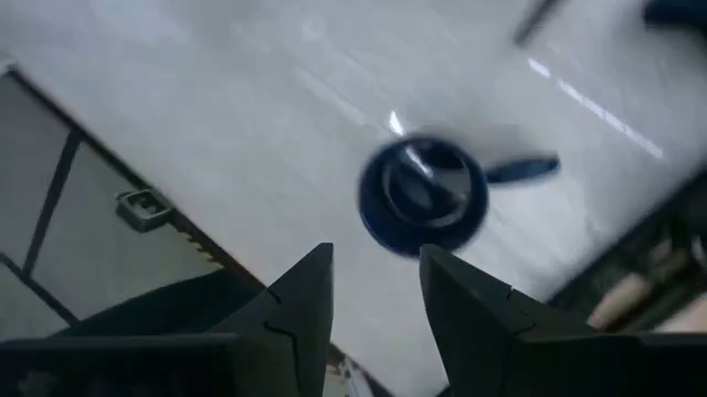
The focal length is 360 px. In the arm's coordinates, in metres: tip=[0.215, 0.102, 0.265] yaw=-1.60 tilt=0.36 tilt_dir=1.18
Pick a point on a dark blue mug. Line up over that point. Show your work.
Dark blue mug: at (423, 189)
Going straight down, the gripper lands at: (448, 166)
Error right in the picture ≈ -0.019 m
Error up in the picture ≈ -0.020 m
Picture right, in the arm's axes = (cos(yaw), sin(yaw)) = (cos(-1.60), sin(-1.60)) = (-0.029, -1.000)
Picture up, in the arm's axes = (-sin(yaw), cos(yaw)) = (1.000, -0.029)
Move = error right · picture right + error up · picture up = -0.019 · (-0.029, -1.000) + (-0.020) · (1.000, -0.029) = (-0.019, 0.020) m
New position = tip + move = (0.215, 0.102) + (-0.019, 0.020) = (0.196, 0.122) m
Distance to move = √((-0.019)² + 0.020²) = 0.028 m
Lined up before moving (within 0.02 m)? 0.028 ≥ 0.02, so no
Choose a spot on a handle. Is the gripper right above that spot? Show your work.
Handle: at (526, 169)
Going straight down, the gripper lands at: (448, 166)
Error right in the picture ≈ 0.061 m
Error up in the picture ≈ -0.001 m
Picture right, in the arm's axes = (cos(yaw), sin(yaw)) = (cos(-1.60), sin(-1.60)) = (-0.029, -1.000)
Picture up, in the arm's axes = (-sin(yaw), cos(yaw)) = (1.000, -0.029)
Move = error right · picture right + error up · picture up = 0.061 · (-0.029, -1.000) + (-0.001) · (1.000, -0.029) = (-0.003, -0.061) m
New position = tip + move = (0.215, 0.102) + (-0.003, -0.061) = (0.212, 0.041) m
Distance to move = √((-0.003)² + (-0.061)²) = 0.061 m
Lined up (within 0.02 m)? 0.061 ≥ 0.02, so no
